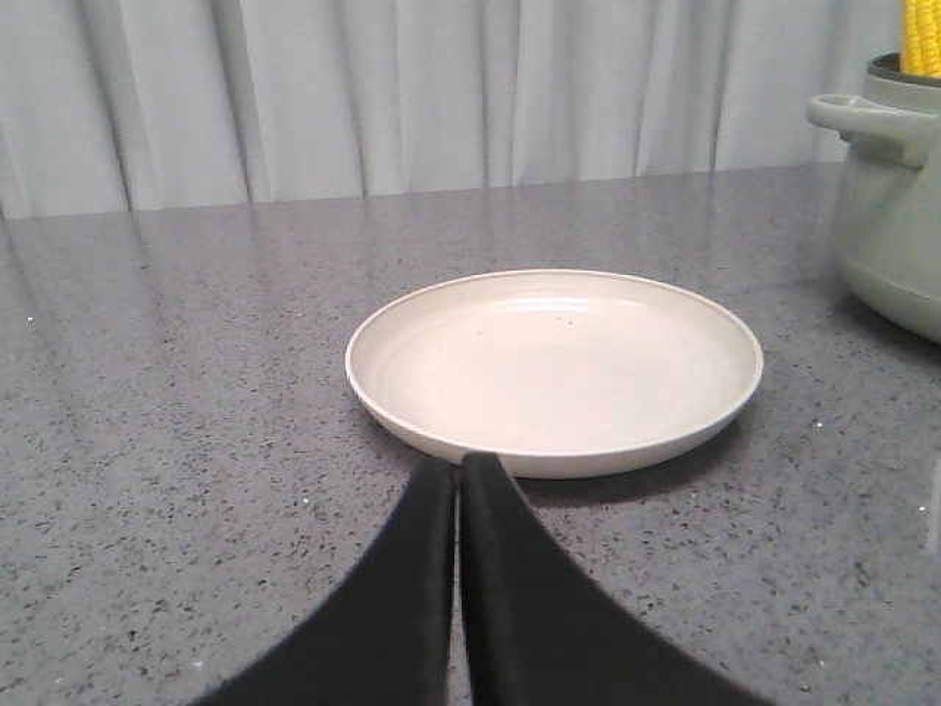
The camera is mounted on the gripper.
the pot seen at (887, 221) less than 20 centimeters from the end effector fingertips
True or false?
False.
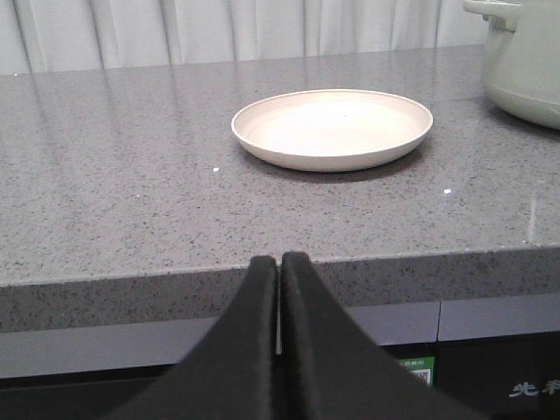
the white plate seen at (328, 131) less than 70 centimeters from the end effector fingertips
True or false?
True.
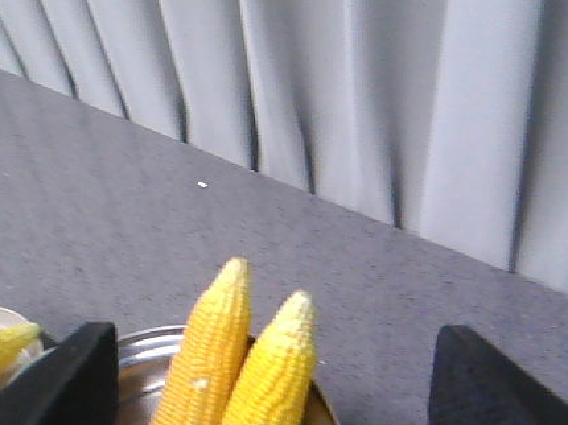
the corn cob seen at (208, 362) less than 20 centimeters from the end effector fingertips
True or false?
False.
